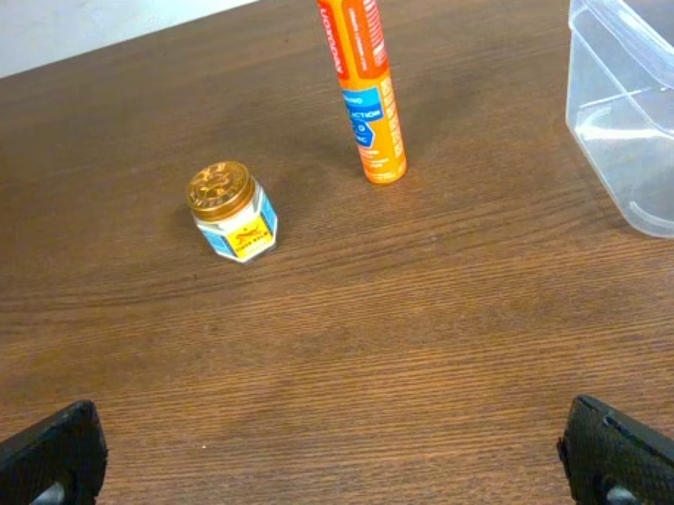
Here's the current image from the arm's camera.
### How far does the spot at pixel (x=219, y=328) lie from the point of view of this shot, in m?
0.269 m

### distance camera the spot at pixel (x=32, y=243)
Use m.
0.368 m

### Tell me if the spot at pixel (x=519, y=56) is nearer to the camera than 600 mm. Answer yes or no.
Yes

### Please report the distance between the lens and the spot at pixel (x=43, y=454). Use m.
0.076 m

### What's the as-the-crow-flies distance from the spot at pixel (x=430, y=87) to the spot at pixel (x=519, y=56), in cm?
7.0 cm

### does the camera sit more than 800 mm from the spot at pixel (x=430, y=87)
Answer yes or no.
No

